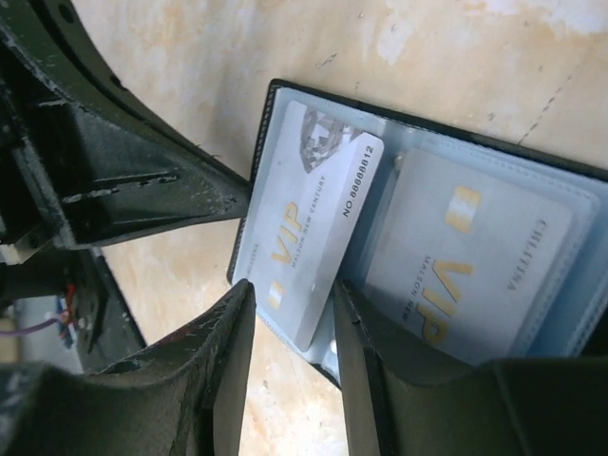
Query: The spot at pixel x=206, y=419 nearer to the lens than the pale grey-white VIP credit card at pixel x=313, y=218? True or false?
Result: True.
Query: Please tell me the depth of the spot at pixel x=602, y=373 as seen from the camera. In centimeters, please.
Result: That's 3.3cm.
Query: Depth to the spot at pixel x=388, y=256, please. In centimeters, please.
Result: That's 13.2cm.
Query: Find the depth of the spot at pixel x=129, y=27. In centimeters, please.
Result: It's roughly 32.7cm from the lens.
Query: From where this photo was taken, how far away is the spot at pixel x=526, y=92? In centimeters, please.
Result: Looks like 11.0cm.
